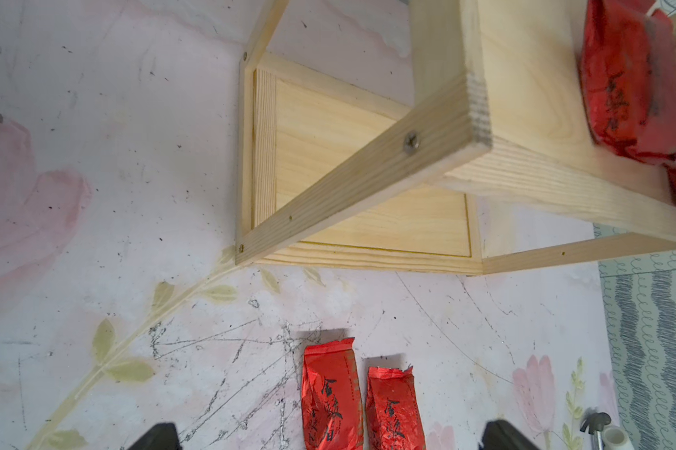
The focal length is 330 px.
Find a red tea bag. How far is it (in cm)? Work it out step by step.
Position in the image: (397, 434)
Opposite edges: (369, 432), (421, 424)
Span in the image = √((421 − 369)² + (432 − 424)²) = 53 px
Physical span ≈ 5.0 cm
Depth = focal length × physical span ÷ span in the image = 330 × 5.0 ÷ 53 = 31.1 cm
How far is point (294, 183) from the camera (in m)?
0.296
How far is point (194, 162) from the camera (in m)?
0.275
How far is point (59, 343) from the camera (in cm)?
21.4
